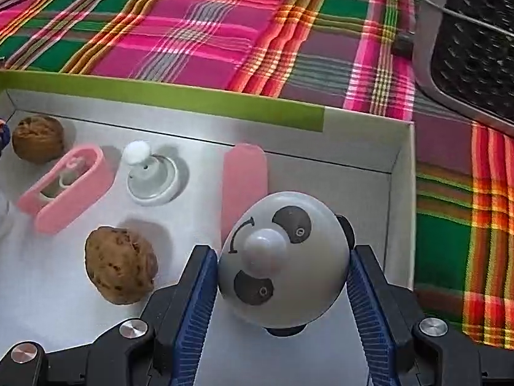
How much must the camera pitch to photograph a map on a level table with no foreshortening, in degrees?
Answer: 34
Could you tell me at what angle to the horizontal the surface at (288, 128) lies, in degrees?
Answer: 88
